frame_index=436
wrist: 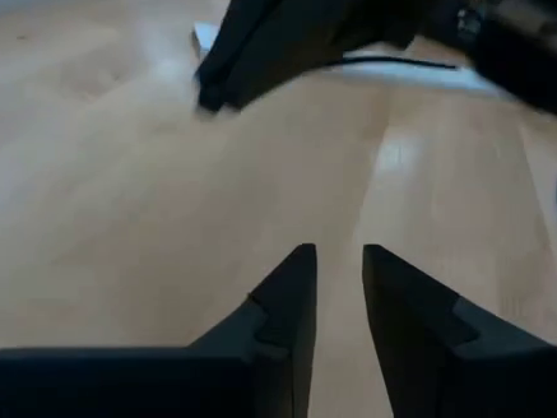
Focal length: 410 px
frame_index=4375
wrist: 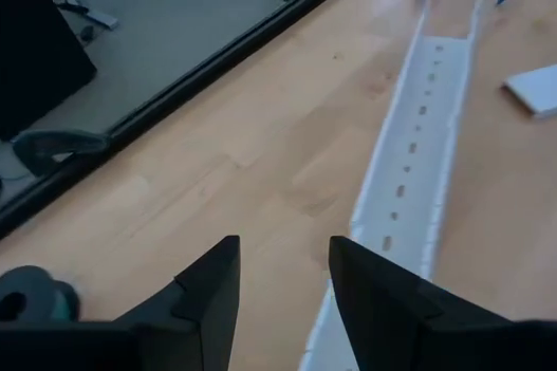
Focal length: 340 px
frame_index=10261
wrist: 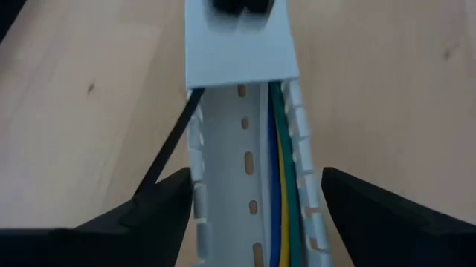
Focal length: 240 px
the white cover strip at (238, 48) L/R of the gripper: left
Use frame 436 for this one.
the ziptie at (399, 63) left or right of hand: right
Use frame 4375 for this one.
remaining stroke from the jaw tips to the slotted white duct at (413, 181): 17.2 centimetres
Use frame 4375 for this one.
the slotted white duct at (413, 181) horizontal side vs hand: right
